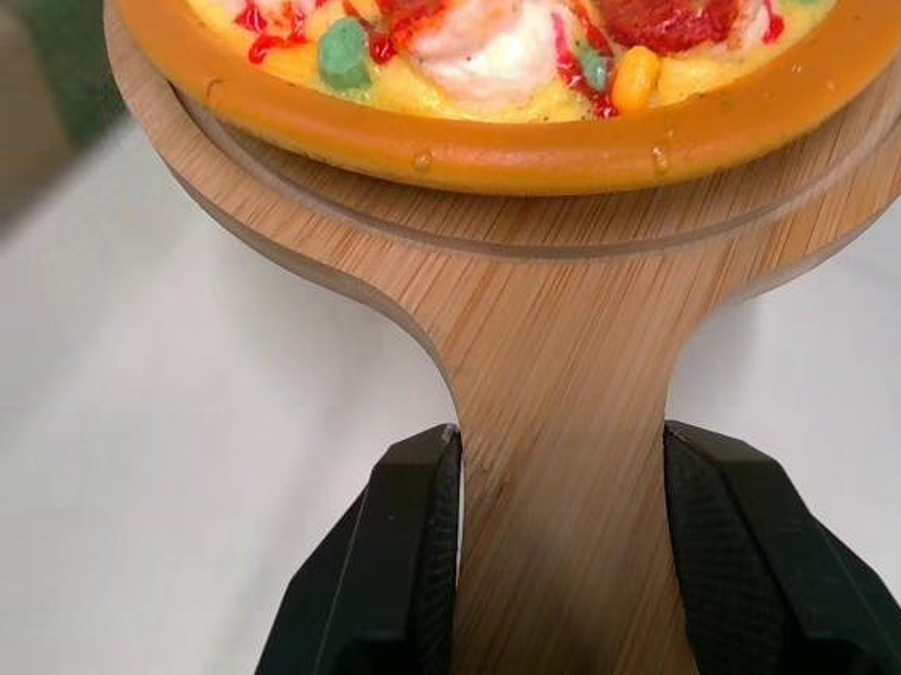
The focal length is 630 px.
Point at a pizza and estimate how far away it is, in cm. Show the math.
Pixel: (487, 59)
Edges: (247, 59), (772, 59)
Size in the image = 772 - 247 = 525 px
Physical size: about 9.0 cm
Distance from the camera = focal length * physical size / size in the image = 630 * 9.0 / 525 = 10.8 cm
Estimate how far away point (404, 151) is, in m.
0.094
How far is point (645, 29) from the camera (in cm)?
10.5
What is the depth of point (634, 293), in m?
0.104
